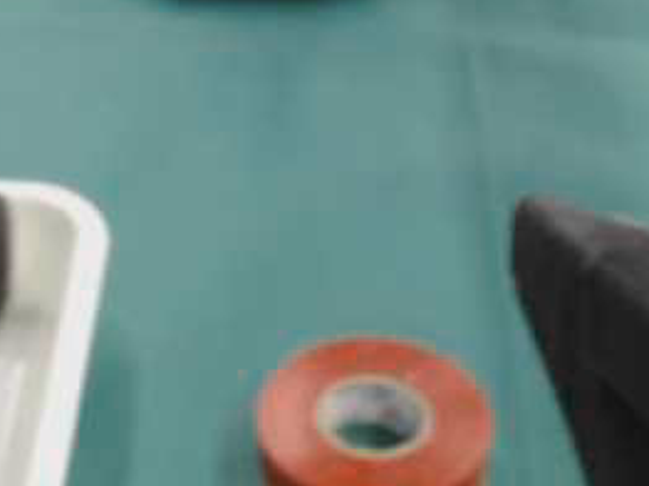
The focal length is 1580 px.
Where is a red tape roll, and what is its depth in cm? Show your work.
Pixel: (372, 430)
Endpoints: (258, 441), (491, 441)
Apparent size = 491 - 258 = 233 px
Physical size ~ 7.3 cm
Distance = focal length * physical size / apparent size = 1580 * 7.3 / 233 = 49.5 cm
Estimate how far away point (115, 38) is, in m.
0.720
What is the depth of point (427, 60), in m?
0.710
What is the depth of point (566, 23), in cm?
73.9
